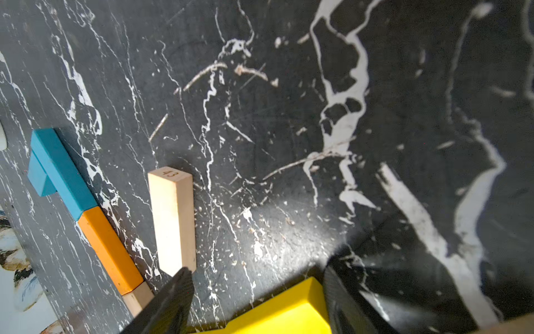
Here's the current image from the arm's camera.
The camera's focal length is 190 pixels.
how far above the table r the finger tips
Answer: 1.7 centimeters
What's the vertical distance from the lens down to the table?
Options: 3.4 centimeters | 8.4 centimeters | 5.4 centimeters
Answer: 8.4 centimeters
